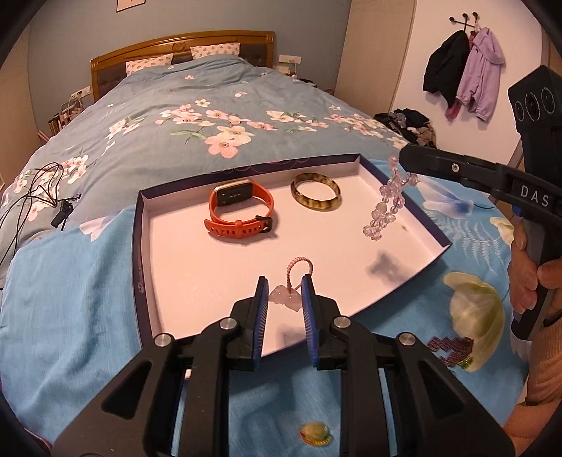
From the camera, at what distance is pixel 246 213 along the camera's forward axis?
22.5 centimetres

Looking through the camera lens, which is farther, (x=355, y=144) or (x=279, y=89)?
(x=279, y=89)

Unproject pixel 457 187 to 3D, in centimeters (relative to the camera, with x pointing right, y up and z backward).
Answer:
(38.3, 8.6, -35.5)

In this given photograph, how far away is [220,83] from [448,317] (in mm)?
1531

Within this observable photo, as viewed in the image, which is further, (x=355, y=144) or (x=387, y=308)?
(x=355, y=144)

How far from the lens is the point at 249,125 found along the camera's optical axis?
0.550 meters

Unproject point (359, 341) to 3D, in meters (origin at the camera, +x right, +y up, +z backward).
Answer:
(0.027, -0.041, -0.066)

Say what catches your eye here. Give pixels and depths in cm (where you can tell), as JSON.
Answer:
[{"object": "amber bangle", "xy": [316, 191]}, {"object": "clear bead bracelet", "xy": [386, 202]}, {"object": "pink pendant", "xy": [284, 297], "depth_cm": 12.7}, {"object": "orange smartwatch", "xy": [242, 211], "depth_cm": 22.7}, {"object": "shallow tray", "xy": [196, 274], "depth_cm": 17.1}, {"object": "black cable", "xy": [38, 182]}]

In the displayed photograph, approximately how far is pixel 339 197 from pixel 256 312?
0.194m

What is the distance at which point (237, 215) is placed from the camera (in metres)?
0.222

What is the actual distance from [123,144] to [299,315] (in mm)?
542

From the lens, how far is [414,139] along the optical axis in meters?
1.271

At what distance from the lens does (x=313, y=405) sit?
11.0cm

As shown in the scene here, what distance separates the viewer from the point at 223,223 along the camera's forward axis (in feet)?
0.625

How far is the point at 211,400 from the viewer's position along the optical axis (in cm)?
4.2

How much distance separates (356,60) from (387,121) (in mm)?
1009

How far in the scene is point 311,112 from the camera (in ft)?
2.647

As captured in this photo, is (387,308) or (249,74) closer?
(387,308)
